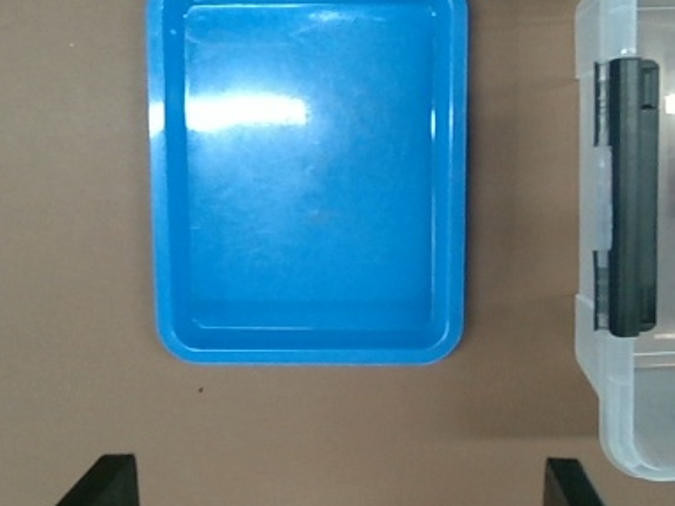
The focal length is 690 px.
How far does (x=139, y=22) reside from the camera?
1.948 ft

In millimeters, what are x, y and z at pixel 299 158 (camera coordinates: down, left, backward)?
(-82, 32, -601)

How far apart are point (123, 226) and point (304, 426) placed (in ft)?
0.792

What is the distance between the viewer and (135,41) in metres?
0.596

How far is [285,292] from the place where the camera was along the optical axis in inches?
24.33

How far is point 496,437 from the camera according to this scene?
0.624 metres

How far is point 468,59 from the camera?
580mm

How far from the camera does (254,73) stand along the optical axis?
59.4cm

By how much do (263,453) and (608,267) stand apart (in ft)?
1.180

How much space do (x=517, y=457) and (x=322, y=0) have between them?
44.0 centimetres

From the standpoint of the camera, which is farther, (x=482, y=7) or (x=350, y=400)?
(x=350, y=400)

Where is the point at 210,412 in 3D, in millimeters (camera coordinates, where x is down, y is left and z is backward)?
(145, 114, -636)

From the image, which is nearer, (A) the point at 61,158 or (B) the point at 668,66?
(B) the point at 668,66

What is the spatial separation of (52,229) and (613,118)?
47.4 cm

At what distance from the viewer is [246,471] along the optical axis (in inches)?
25.27

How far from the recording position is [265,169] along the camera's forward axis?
1.982 feet

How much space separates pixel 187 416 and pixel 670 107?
0.510 meters

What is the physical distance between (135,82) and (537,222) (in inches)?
14.53

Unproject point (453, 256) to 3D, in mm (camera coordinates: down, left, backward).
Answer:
(3, -99, -580)

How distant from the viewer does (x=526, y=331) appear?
60.9 cm
